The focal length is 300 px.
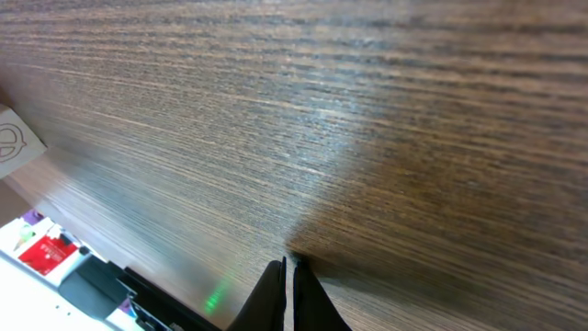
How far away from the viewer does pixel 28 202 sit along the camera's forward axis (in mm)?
619

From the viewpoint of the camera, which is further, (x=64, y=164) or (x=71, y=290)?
(x=71, y=290)

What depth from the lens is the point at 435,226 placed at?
0.053 m

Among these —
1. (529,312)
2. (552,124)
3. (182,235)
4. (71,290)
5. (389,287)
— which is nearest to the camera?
(552,124)

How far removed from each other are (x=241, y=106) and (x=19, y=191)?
2.289ft

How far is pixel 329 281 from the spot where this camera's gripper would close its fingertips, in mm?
12

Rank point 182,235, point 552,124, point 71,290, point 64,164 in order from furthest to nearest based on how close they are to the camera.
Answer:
point 71,290 → point 64,164 → point 182,235 → point 552,124

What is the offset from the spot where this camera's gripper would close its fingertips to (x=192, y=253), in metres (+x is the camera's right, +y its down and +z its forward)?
(-0.053, 0.013, 0.067)

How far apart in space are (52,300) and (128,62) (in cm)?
260.1

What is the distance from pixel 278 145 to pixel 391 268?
40 millimetres

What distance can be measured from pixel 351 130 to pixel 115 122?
0.274 feet

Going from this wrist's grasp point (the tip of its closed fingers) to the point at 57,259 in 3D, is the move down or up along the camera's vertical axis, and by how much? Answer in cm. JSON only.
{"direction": "down", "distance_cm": 52.1}

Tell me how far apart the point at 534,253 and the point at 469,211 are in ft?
0.038

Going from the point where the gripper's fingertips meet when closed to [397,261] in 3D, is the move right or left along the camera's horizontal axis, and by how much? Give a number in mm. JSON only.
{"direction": "right", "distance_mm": 24}

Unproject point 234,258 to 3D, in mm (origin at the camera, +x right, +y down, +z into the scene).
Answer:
(-24, 40, 128)

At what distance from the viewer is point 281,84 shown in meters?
0.050

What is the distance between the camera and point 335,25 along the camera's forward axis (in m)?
0.039

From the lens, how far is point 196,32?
52 mm

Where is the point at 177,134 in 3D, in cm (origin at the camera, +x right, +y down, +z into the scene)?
(-3.1, -0.8, 8.0)

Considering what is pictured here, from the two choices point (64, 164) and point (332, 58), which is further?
point (64, 164)

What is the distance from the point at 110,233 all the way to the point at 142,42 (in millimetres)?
276

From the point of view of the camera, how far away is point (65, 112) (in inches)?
4.57

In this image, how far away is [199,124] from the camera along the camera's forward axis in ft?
0.234

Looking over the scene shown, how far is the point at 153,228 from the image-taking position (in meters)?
0.170

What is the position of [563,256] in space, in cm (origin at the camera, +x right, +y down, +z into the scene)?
(4.1, 1.4, 4.4)

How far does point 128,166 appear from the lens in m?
0.120

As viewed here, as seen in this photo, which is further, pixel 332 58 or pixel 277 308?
pixel 277 308
